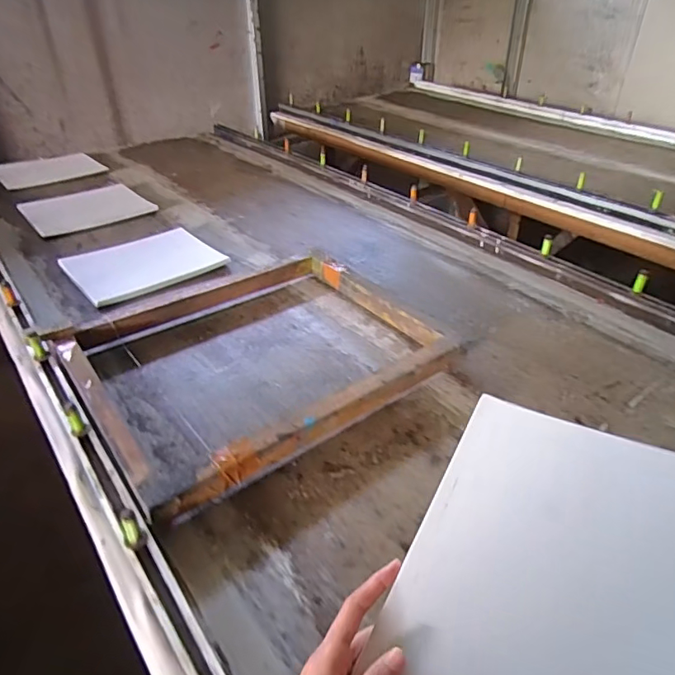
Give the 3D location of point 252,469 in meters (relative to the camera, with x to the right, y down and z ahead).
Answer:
(-0.100, 0.156, 0.600)

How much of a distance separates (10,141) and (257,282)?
1669mm

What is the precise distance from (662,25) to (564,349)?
2.02m

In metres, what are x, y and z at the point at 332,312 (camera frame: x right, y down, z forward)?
(-0.008, -0.046, 0.934)

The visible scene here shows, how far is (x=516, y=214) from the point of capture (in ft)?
4.97

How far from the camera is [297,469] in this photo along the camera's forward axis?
0.63 m

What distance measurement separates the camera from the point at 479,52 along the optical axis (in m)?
2.54

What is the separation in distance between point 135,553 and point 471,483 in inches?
13.39

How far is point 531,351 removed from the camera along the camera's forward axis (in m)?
0.83

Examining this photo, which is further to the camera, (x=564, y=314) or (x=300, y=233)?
(x=300, y=233)

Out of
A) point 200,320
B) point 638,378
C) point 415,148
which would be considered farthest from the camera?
point 415,148

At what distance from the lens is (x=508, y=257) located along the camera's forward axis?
42.38 inches

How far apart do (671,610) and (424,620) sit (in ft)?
0.49

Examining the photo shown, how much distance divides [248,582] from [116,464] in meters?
0.20

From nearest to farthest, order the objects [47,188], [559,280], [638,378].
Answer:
[638,378] → [559,280] → [47,188]

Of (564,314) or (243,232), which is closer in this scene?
(564,314)

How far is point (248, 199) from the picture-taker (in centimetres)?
139.5

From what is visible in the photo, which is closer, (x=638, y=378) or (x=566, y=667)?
(x=566, y=667)

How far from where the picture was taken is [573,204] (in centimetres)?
133.0

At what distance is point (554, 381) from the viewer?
0.77 metres

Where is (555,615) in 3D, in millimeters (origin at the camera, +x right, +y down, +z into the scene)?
(139, 177, 325)

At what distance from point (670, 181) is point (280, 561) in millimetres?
1582

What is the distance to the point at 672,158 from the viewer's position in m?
1.63
